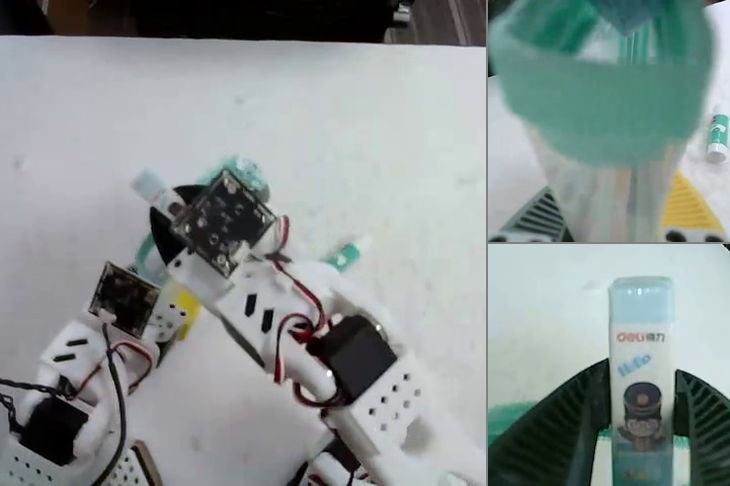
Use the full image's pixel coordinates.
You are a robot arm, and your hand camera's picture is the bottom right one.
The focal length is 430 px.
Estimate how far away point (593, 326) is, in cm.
41.4
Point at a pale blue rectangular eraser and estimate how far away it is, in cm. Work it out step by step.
Location: (643, 309)
Edge pixels: (610, 389), (673, 389)
Size in pixels = 673 - 610 = 63 px
True size ≈ 1.7 cm
Depth = focal length × true size / size in pixels = 430 × 1.7 / 63 = 11.6 cm
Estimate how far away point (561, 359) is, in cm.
38.0
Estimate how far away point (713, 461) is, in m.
0.089
